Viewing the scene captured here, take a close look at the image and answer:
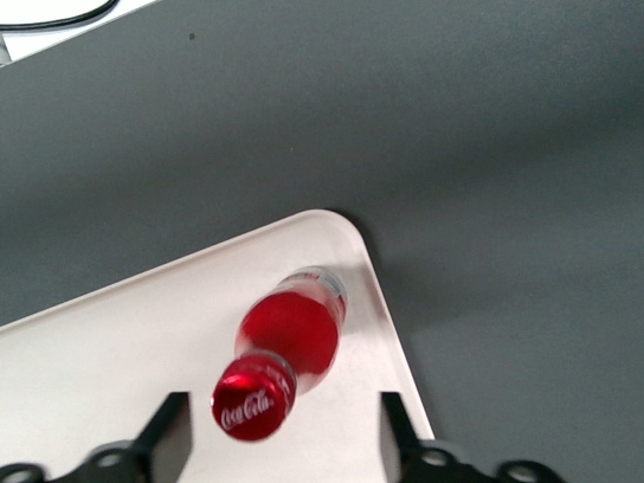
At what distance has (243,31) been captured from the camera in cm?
32.1

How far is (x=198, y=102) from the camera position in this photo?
1.067 feet

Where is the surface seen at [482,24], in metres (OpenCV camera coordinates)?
(0.107, -0.145, 0.311)

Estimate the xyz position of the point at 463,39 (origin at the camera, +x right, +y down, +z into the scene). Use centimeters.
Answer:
(9.5, -13.6, 31.2)

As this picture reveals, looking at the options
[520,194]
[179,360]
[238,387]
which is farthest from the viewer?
[179,360]

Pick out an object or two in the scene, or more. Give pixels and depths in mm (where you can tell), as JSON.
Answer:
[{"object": "bottle", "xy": [284, 349]}, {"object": "tray", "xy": [102, 349], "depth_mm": 339}]

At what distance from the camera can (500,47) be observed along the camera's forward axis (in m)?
0.31

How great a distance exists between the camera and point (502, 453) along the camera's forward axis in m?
0.33

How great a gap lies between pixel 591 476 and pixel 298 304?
0.874ft

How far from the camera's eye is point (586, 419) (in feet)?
1.05

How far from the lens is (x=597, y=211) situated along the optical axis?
1.025 ft

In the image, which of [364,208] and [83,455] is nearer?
[364,208]

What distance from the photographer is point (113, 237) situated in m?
0.34

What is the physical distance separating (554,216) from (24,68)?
1.296 feet

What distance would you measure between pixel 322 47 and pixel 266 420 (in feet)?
0.84

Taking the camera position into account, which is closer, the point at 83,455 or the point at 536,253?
the point at 536,253

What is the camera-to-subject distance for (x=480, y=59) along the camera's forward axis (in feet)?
1.02
